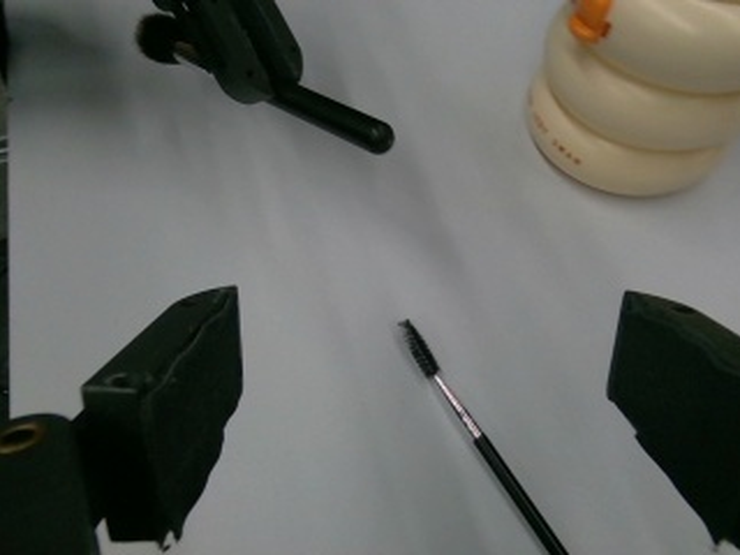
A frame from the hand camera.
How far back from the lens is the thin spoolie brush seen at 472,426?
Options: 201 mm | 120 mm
201 mm
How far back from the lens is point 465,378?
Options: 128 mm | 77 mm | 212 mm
212 mm
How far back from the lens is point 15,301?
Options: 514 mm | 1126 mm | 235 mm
235 mm
